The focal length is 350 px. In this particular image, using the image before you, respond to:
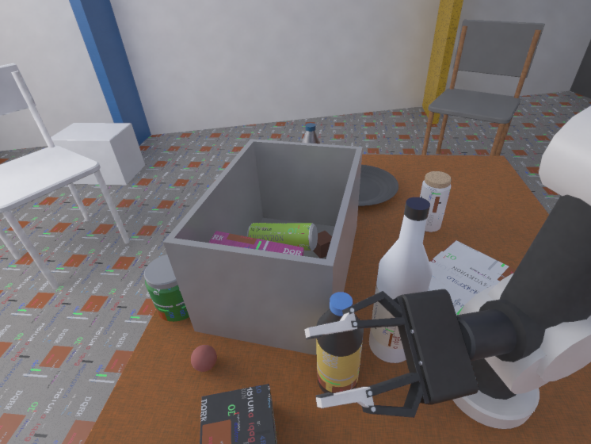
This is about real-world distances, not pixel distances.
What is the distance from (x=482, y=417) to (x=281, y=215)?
23.76 inches

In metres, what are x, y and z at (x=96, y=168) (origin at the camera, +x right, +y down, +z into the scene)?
(-0.908, -0.243, 1.637)

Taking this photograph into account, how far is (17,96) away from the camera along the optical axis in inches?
64.76

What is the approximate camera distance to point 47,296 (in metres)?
1.63

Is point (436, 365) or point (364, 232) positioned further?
point (364, 232)

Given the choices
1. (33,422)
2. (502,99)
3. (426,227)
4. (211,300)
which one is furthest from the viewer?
(502,99)

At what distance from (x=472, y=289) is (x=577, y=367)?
254 millimetres

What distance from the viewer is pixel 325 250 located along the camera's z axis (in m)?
0.81

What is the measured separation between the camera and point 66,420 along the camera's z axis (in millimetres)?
1173

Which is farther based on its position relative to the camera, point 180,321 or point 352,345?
point 180,321

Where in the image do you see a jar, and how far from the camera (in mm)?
(436, 197), 807 mm

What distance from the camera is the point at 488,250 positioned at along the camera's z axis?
810mm

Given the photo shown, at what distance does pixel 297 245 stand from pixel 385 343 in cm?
23.4

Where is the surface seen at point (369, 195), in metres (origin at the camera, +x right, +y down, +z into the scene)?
(0.212, -0.075, 1.012)

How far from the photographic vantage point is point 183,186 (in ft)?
7.74

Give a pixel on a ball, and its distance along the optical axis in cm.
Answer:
[203, 357], 58.2 cm

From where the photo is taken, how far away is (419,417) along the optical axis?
52.6cm

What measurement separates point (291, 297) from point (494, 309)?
10.84 inches

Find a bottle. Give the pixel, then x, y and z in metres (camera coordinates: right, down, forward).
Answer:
[402,277], at (0.147, 0.076, 0.487)

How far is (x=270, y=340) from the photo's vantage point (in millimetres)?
626
